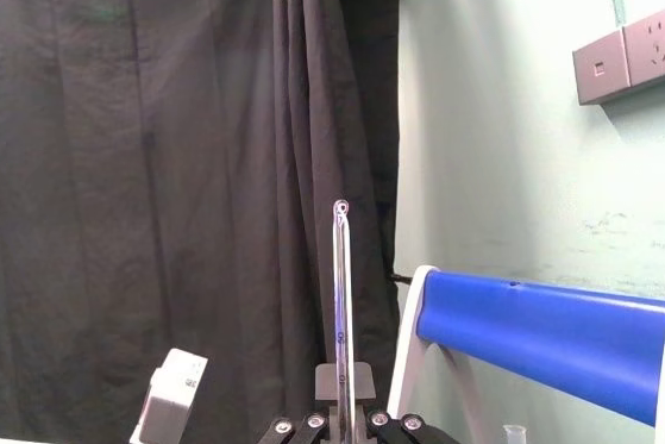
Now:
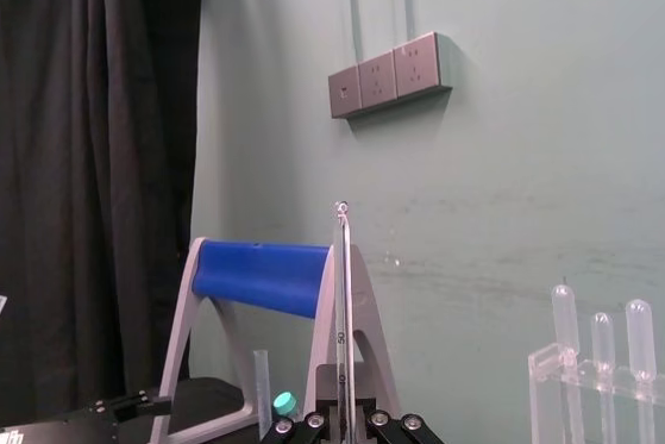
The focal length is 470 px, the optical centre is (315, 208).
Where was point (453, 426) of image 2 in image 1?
out of view
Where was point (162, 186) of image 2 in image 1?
[367, 199]
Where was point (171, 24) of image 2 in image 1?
[369, 25]
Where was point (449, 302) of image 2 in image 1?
out of view
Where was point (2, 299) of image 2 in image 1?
[202, 362]
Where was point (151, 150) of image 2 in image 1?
[355, 161]
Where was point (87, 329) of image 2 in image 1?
[294, 350]
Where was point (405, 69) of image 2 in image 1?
out of view
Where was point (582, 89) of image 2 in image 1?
out of view
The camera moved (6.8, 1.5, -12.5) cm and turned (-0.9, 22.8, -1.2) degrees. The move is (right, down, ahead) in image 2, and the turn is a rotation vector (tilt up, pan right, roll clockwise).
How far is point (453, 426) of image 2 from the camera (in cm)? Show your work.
Same point in image 1: out of view, so can't triangulate
Depth ≈ 78.6 cm
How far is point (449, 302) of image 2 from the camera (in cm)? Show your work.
Same point in image 1: out of view, so can't triangulate
Depth ≈ 78.8 cm
